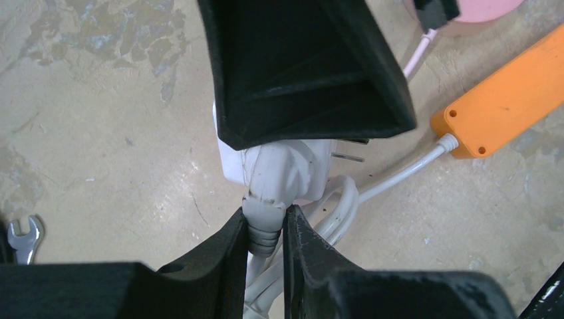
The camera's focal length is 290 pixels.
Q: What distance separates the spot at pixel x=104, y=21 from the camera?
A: About 11.2 in from the camera.
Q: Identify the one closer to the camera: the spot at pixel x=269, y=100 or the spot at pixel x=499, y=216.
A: The spot at pixel x=269, y=100 is nearer.
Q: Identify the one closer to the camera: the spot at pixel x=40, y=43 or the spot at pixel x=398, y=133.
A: Looks like the spot at pixel x=398, y=133.
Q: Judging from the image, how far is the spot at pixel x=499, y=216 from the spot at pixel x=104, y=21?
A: Best guess: 16.4 in.
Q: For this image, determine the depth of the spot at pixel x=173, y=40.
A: Approximately 10.9 in.
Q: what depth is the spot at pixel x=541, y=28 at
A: Roughly 9.9 in from the viewpoint.
